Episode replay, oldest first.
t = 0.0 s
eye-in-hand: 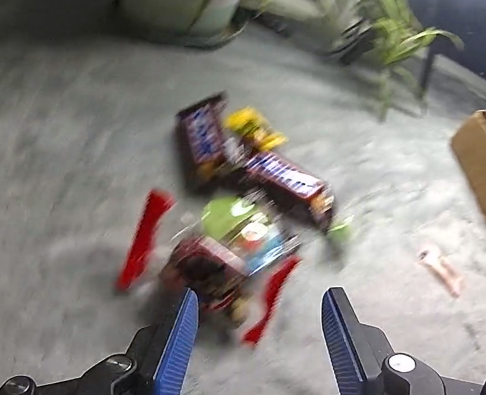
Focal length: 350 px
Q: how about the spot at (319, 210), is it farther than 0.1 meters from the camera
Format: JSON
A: {"value": true}
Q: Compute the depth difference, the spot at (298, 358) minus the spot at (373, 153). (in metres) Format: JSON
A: {"value_m": -0.130}
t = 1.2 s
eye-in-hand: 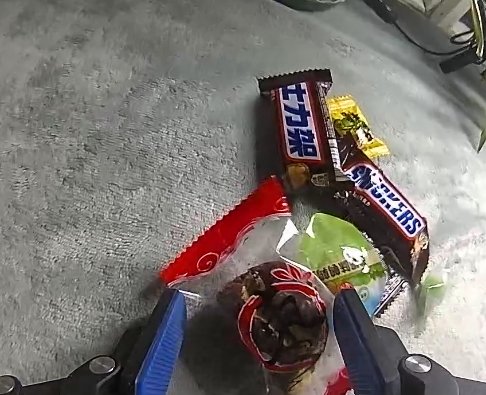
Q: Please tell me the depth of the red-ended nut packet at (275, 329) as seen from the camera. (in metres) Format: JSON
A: {"value_m": 0.102}
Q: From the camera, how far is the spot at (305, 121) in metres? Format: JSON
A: {"value_m": 0.162}
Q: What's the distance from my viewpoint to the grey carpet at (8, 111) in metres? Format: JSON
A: {"value_m": 0.131}
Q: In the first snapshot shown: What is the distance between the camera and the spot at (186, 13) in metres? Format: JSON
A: {"value_m": 0.289}
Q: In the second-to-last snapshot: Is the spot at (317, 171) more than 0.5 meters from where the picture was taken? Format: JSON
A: {"value": false}
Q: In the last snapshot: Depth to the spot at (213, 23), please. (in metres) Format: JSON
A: {"value_m": 0.203}
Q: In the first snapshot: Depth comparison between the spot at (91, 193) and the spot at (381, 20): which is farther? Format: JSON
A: {"value": "spot at (381, 20)"}
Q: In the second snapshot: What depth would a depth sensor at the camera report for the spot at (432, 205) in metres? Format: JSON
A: {"value_m": 0.206}
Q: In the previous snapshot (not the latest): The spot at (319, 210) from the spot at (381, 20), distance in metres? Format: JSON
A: {"value_m": 0.227}
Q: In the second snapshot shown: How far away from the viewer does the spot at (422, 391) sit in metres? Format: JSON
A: {"value_m": 0.061}
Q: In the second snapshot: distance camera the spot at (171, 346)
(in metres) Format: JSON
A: {"value_m": 0.095}
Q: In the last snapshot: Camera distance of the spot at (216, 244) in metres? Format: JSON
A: {"value_m": 0.113}
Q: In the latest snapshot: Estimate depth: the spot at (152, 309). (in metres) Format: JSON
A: {"value_m": 0.122}
